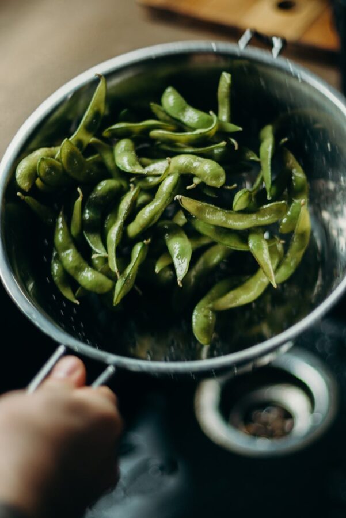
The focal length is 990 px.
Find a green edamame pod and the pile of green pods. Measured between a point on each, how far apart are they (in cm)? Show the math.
Green edamame pod: at (232, 216), depth ~ 63.2 cm
Pile of green pods: at (156, 210), depth ~ 63.1 cm
Offset across the image ~ 4.9 cm
Depth offset = 63.2 - 63.1 = 0.1 cm
Straight-line distance = sqrt(offset across the image**2 + depth offset**2) = sqrt(4.9**2 + 0.1**2) = 4.9 cm
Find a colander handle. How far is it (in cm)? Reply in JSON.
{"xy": [52, 364], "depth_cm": 57.2}
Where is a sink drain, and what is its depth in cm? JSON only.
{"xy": [268, 406], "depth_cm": 78.4}
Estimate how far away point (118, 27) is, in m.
0.81
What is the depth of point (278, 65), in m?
0.66
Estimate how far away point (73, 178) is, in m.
0.66
